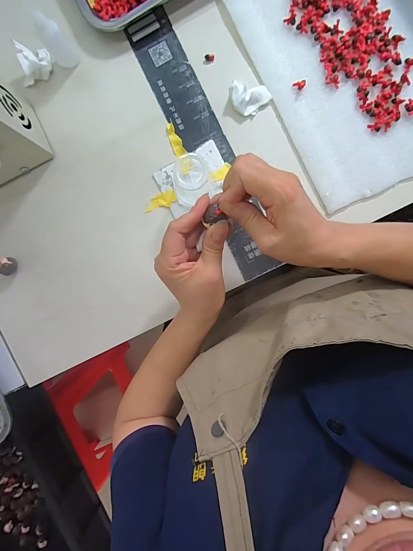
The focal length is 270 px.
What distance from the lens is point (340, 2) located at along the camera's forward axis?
12.76 inches

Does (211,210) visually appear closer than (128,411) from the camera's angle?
Yes

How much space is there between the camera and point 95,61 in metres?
0.361

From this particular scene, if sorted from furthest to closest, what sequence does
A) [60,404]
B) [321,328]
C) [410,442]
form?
[60,404] → [321,328] → [410,442]

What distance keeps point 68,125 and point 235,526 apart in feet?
1.525

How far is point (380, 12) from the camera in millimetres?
320

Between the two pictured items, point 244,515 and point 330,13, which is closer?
point 244,515

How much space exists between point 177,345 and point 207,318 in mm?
52

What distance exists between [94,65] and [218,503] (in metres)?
0.500

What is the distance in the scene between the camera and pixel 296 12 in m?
0.325

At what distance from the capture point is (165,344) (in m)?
0.311

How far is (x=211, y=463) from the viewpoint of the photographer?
0.209m

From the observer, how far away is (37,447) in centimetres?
60.9

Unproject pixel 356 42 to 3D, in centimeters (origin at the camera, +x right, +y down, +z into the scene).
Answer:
(18.0, -27.9, 32.1)

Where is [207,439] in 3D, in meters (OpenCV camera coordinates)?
(0.001, 0.134, 0.220)

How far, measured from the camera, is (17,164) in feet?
1.153

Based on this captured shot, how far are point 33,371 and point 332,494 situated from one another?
0.390 m

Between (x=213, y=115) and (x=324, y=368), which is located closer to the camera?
(x=324, y=368)

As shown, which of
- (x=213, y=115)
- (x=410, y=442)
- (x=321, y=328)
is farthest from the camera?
(x=213, y=115)

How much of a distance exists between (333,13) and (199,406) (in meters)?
0.475

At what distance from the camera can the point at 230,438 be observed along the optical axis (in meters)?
0.214

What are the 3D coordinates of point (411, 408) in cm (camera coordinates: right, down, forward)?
(13.6, 8.8, 17.9)

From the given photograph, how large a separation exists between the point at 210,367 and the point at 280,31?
0.412 m
